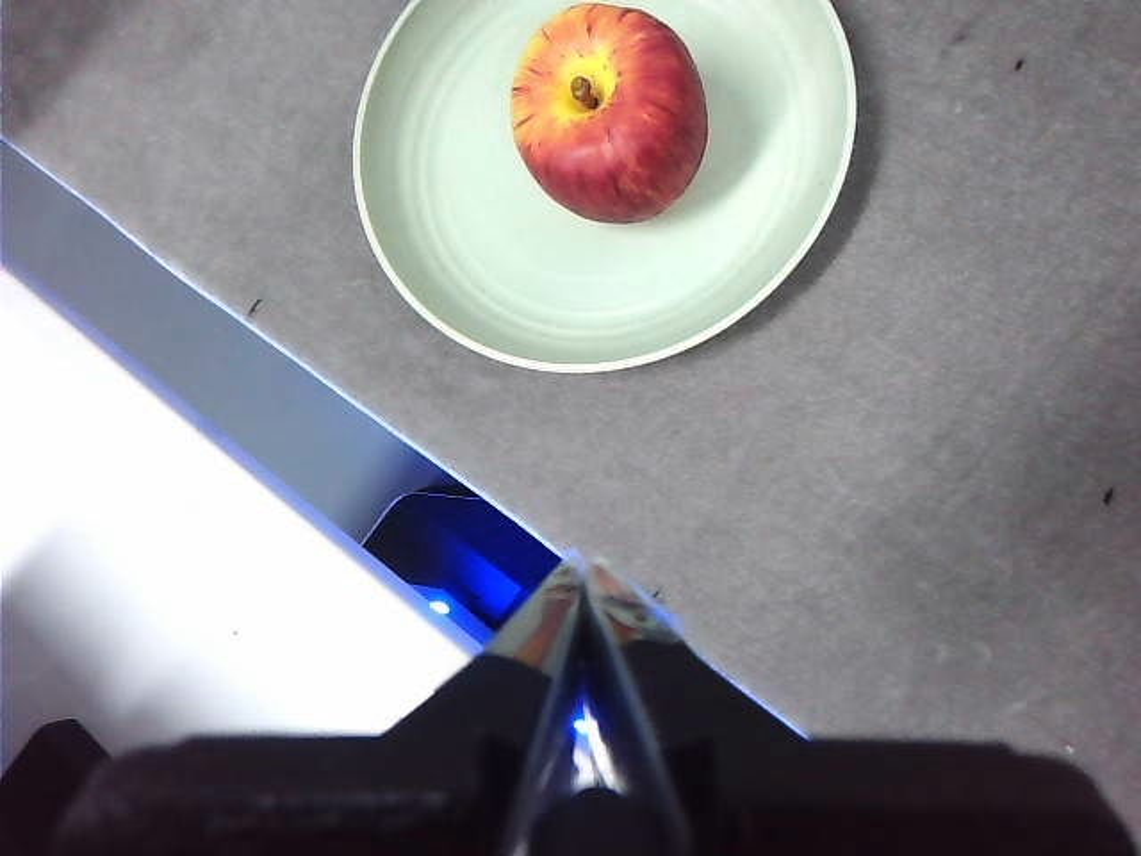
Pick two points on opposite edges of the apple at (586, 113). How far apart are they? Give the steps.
Actual size ≈ 6.7 cm
Edges: (512, 113), (705, 113)
Apparent size = 705 − 512 = 193 px
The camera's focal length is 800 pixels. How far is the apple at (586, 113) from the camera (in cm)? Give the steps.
Depth = focal length × actual size ÷ apparent size = 800 × 6.7 ÷ 193 = 27.8 cm
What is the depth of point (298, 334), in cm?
35.9
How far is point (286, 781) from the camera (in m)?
0.05
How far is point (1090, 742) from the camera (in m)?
0.27
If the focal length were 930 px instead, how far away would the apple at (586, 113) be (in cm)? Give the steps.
Depth = focal length × actual size ÷ apparent size = 930 × 6.7 ÷ 193 = 32.3 cm
